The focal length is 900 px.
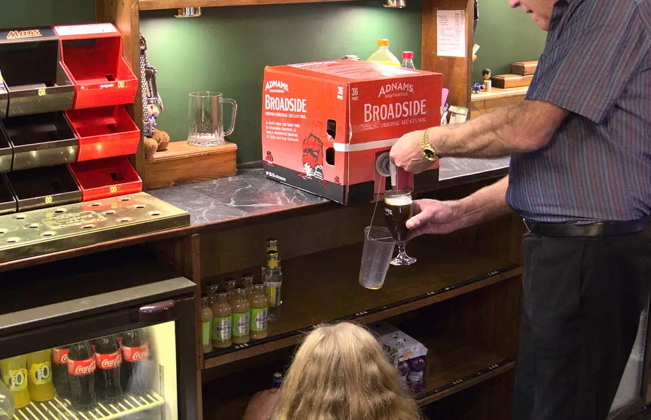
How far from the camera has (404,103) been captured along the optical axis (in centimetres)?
274

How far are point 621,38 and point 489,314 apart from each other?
4.83ft

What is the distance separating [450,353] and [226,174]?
117 cm

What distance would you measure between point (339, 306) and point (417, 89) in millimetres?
754

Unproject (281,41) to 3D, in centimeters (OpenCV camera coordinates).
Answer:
(-16, -61, 322)

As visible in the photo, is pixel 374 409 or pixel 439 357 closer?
pixel 374 409

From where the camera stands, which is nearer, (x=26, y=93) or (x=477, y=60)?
(x=26, y=93)

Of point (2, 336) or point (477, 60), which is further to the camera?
point (477, 60)

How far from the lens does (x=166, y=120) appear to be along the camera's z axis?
2.99 m

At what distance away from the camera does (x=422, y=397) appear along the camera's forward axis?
3171 millimetres

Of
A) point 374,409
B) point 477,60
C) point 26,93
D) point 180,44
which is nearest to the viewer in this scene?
point 374,409

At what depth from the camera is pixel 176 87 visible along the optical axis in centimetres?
299

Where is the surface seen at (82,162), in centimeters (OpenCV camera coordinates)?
(-72, -14, 262)

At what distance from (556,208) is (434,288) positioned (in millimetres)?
793

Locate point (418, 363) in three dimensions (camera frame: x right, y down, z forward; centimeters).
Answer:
(33, 54, 320)

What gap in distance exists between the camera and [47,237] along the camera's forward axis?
7.19 ft

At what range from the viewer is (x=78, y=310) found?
2.18 m

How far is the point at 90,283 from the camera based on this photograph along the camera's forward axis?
2.37 m

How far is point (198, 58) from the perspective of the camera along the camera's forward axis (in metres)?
3.02

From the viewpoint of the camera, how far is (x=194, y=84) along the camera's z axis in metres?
3.04

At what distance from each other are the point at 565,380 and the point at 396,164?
2.56 feet

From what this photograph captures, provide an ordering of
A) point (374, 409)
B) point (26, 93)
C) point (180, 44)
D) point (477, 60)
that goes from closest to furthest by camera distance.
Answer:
point (374, 409) < point (26, 93) < point (180, 44) < point (477, 60)

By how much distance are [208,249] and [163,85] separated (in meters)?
0.59
